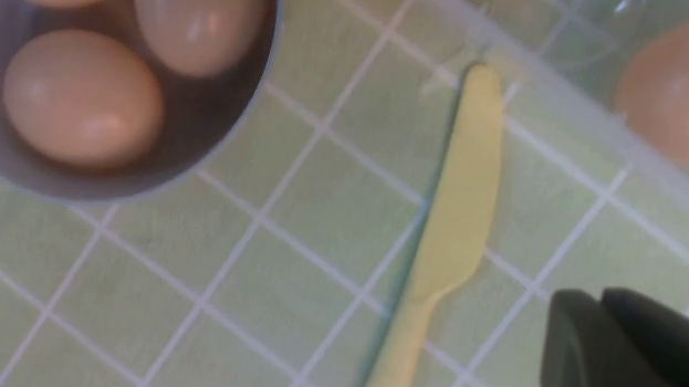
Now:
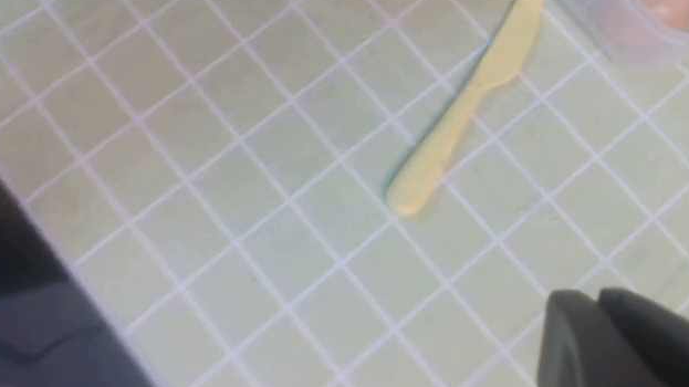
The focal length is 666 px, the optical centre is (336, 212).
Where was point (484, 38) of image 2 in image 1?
[416, 203]
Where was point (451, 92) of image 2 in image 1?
[382, 312]
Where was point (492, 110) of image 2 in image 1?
[455, 326]
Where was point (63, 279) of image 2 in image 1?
out of view
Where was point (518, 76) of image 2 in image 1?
[485, 259]
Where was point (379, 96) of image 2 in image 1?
[271, 346]
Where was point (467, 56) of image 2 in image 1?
[393, 244]
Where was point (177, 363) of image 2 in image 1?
out of view
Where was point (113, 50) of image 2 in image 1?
out of view
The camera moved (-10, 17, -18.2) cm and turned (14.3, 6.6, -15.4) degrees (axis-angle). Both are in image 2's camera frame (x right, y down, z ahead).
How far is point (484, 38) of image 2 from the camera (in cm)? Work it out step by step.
Same point in image 1: (416, 203)
Lens distortion: small
With the camera's turn undone = (416, 203) rotated by (-14.3, -6.6, 15.4) degrees = (317, 382)
Disparity in y = 382 - 38 = 344 px
Pixels from centre = 382 - 212 = 170 px
Depth = (focal length * move down - pixels from centre * move ahead) / disparity = (666 * 17 - 170 * (-18.2)) / 344 = (11322 - (-3094)) / 344 = 14416 / 344 = 41.9 cm
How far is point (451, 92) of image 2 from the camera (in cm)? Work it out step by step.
Same point in image 1: (382, 312)
Lens distortion: small
With the camera's turn undone = (382, 312) rotated by (-14.3, -6.6, 15.4) degrees = (252, 490)
Disparity in y = 490 - 92 = 398 px
Pixels from centre = 490 - 212 = 278 px
Depth = (focal length * move down - pixels from centre * move ahead) / disparity = (666 * 17 - 278 * (-18.2)) / 398 = (11322 - (-5059.6)) / 398 = 16381.6 / 398 = 41.2 cm
